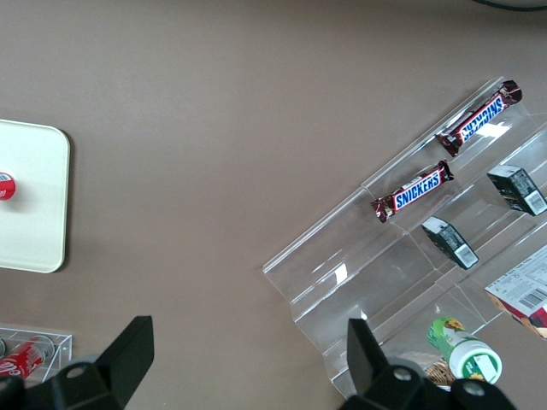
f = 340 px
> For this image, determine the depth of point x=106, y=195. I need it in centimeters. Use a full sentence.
From where the picture was taken, point x=106, y=195 is about 60.0 centimeters away.
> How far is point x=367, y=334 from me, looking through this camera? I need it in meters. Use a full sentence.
The z-distance from the camera to point x=367, y=334 is 0.123 meters.
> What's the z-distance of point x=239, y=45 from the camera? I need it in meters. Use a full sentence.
The z-distance from the camera to point x=239, y=45 is 0.562 meters.
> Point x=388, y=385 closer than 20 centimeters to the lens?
yep
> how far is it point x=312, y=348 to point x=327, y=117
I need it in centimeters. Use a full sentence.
The distance of point x=312, y=348 from point x=327, y=117 is about 42.5 centimeters.
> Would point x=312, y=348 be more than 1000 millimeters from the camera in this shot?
nope
